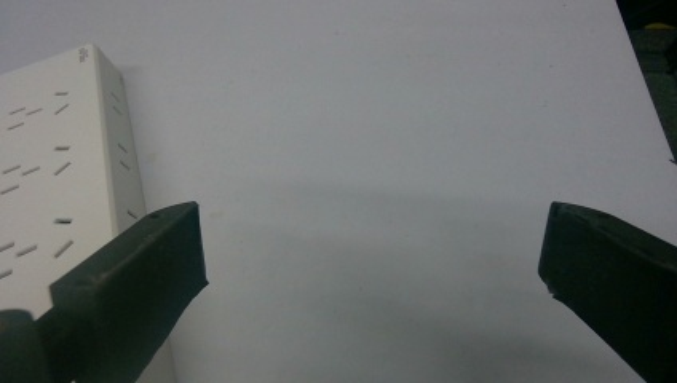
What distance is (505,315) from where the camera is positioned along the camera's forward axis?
0.409 ft

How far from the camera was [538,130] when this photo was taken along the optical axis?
16.7 cm

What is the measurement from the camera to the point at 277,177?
171 millimetres

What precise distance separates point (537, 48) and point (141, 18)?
286 millimetres

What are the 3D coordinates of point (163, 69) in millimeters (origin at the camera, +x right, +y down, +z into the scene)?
(-117, -82, 232)

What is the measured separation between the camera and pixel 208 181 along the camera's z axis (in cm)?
17.6

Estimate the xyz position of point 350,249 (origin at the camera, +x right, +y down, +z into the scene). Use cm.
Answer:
(0.5, 2.5, 14.6)

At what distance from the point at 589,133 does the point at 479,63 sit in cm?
6.9

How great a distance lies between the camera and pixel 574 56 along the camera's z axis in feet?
0.626

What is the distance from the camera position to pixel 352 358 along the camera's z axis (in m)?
0.123

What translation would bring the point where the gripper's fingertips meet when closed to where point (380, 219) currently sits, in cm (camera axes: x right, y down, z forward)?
(1.0, 0.6, 3.9)

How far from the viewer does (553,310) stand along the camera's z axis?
12.3cm

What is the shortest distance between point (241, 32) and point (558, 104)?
204 millimetres

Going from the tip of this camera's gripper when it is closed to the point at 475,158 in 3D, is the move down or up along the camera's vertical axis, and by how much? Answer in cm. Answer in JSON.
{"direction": "up", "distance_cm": 2.2}

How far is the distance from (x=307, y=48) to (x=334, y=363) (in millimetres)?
184

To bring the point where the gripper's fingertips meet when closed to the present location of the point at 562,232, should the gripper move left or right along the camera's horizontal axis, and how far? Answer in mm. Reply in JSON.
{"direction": "right", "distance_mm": 44}

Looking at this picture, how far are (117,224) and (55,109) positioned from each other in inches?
3.66

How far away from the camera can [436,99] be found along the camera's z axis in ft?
0.610

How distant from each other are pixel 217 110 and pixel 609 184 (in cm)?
19.9

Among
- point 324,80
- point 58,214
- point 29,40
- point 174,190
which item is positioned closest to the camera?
point 58,214

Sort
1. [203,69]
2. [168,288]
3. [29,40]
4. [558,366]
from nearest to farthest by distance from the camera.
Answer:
[168,288], [558,366], [203,69], [29,40]

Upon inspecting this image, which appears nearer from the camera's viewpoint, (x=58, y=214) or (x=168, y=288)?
(x=168, y=288)

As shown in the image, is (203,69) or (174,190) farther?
(203,69)

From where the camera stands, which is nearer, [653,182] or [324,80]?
[653,182]

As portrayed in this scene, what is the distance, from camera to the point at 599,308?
0.074m

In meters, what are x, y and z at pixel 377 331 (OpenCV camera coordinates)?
(0.015, 0.052, 0.127)

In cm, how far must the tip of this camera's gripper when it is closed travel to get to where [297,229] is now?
5.1
